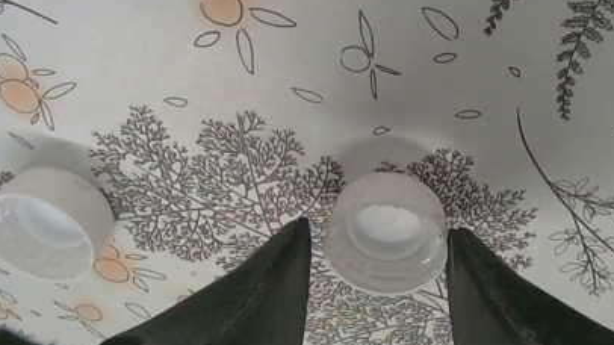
The side-to-side move that centers the gripper on the small whitish round screw cap @ <386, 245> is 2 mm right.
